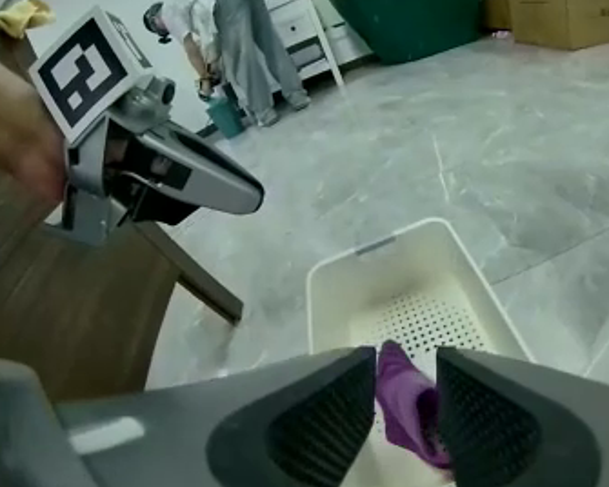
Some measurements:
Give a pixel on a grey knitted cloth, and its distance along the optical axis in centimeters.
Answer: grey knitted cloth not visible
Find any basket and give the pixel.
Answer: (391, 257)
